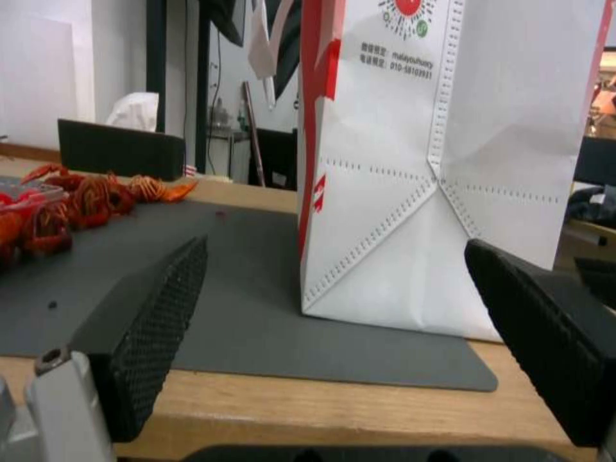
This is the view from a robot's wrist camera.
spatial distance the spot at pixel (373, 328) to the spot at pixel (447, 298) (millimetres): 62
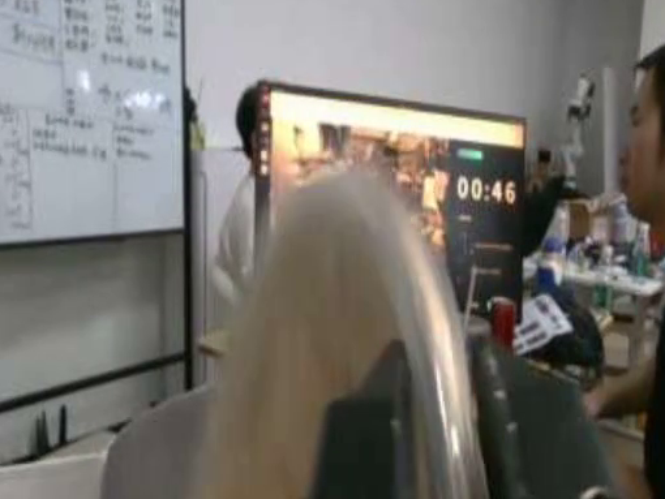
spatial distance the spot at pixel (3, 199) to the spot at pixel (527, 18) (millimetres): 4547
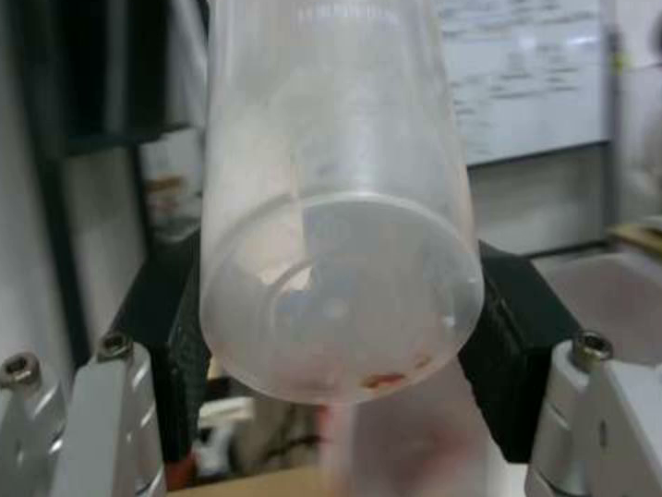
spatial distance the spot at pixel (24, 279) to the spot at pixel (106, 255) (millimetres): 120
